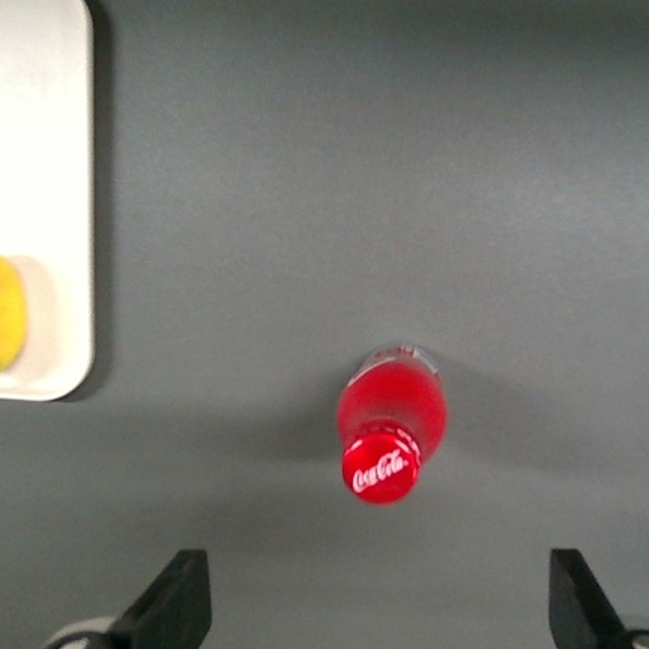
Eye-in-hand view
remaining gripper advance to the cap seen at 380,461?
46 millimetres
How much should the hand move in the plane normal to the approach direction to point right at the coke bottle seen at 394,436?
4 millimetres to the right, then 21 millimetres up
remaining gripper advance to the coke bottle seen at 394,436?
50 millimetres
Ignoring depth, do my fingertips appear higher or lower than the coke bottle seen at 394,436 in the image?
lower
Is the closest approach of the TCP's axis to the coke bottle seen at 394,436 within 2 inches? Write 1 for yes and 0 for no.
1
